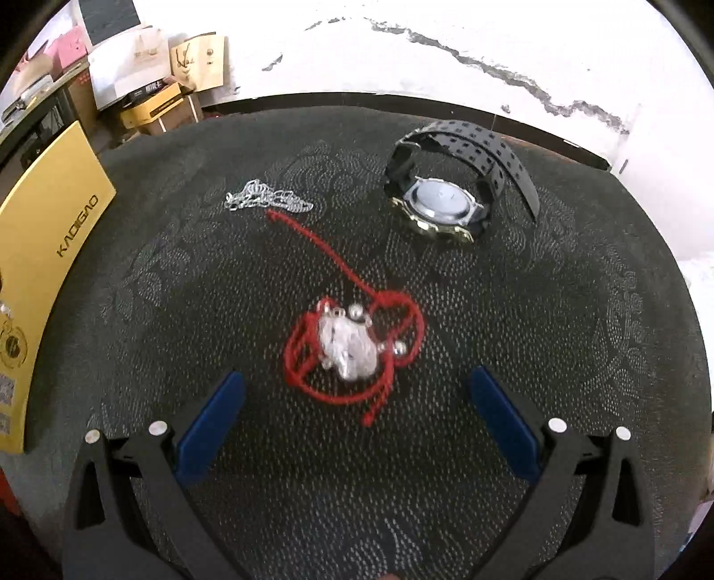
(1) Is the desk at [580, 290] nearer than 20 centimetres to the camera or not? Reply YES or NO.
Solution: YES
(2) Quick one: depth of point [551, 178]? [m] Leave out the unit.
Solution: 0.197
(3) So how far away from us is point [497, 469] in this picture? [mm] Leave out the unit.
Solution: 89
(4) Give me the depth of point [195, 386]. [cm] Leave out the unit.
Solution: 10.8
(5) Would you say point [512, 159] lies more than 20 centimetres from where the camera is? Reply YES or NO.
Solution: NO
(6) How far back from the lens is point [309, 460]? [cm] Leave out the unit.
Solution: 9.4
